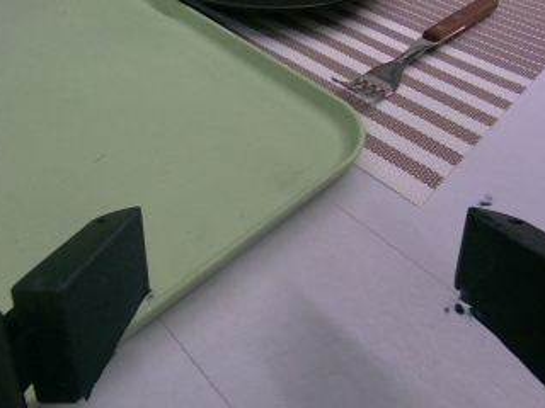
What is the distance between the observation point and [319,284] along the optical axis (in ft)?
0.504

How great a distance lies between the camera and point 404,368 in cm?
13.5

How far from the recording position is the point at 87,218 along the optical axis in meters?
0.165

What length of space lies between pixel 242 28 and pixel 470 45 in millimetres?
170

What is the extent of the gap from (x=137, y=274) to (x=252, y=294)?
0.227ft

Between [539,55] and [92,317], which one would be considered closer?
[92,317]

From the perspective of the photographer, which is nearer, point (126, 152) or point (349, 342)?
point (349, 342)

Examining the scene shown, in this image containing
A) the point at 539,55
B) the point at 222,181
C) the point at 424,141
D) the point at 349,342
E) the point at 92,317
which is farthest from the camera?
the point at 539,55

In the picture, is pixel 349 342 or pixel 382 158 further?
pixel 382 158

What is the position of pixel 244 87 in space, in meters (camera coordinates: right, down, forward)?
(-0.017, -0.072, 0.227)

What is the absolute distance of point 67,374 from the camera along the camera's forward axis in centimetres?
6.4

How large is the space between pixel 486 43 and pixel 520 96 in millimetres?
63

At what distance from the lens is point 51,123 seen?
0.661ft

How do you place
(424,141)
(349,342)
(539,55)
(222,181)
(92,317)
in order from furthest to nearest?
1. (539,55)
2. (424,141)
3. (222,181)
4. (349,342)
5. (92,317)

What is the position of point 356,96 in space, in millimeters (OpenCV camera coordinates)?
(52, -67, 230)

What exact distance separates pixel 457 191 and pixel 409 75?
0.323 feet

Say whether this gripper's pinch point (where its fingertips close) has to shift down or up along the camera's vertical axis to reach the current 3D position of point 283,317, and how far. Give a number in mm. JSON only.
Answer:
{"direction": "down", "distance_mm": 36}

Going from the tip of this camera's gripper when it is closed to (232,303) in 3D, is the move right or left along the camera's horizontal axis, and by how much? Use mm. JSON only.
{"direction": "left", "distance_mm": 23}

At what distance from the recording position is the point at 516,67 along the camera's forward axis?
0.261 m

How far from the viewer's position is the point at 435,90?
0.238 meters

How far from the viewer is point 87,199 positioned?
0.563 feet

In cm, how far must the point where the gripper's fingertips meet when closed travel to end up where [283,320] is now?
4.8

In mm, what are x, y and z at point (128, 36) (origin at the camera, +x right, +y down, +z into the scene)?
(-101, -118, 257)

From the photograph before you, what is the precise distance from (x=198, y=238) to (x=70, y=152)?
88mm

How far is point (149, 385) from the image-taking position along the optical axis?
4.99 inches

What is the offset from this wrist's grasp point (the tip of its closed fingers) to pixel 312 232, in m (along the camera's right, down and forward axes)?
(0.011, 0.004, 0.057)

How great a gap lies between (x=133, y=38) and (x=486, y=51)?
25.4 cm
